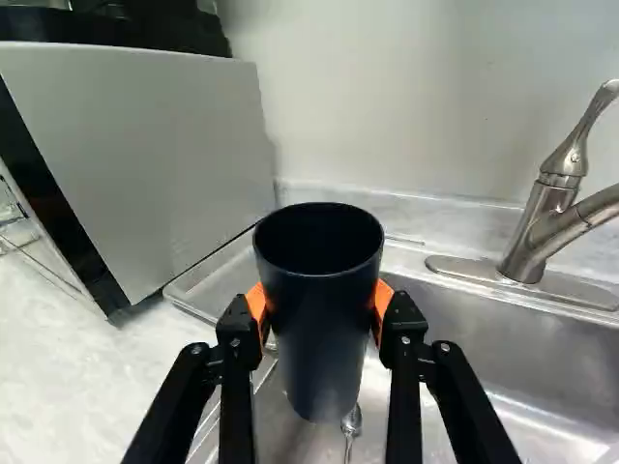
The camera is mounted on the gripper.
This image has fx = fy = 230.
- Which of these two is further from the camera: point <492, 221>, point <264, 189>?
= point <264, 189>
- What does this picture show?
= A black gripper with orange pads holds a dark cup over a stainless steel sink, with a faucet on the right and a grey boxy appliance on the left.
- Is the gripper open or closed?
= It is partly closed, with its fingers gripping the sides of a dark cup.
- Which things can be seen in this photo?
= A dark cup, a gripper, a metal sink, a faucet, a spoon-like utensil, a countertop and a grey boxy appliance are in view.
